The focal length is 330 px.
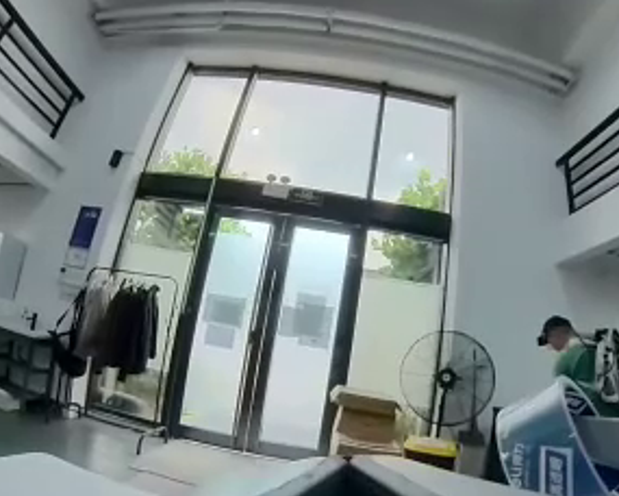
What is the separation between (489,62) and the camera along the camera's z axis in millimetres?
3409

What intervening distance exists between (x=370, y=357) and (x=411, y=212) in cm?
156.5

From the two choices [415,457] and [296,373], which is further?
[296,373]

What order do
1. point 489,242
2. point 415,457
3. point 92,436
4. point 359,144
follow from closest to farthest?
point 415,457 < point 92,436 < point 489,242 < point 359,144

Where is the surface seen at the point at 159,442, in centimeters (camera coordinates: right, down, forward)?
(-140.3, 170.5, 254.9)

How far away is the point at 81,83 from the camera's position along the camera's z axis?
3789mm

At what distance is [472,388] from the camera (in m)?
2.502

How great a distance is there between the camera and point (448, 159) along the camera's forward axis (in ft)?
11.831

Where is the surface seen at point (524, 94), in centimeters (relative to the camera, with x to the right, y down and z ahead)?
(268.9, -207.7, 361.8)

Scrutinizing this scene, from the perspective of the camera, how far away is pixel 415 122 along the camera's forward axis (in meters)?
3.791

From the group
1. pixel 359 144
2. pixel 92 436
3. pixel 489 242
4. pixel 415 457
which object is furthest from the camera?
pixel 359 144

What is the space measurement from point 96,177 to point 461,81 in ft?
14.252

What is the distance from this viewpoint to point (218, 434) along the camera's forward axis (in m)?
2.785

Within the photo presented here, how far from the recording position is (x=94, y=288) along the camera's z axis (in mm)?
2799

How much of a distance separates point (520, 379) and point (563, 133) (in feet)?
10.027

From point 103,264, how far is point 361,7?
162.31 inches

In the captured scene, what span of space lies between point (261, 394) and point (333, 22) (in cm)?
412.9

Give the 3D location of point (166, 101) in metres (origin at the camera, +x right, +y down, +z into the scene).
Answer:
(-1.755, -1.817, 3.845)

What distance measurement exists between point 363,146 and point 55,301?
366.0 cm

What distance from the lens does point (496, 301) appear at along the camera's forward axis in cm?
278.2

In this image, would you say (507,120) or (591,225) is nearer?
(591,225)

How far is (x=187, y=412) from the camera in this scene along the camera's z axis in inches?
112.96

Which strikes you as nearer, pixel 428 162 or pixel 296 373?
pixel 296 373
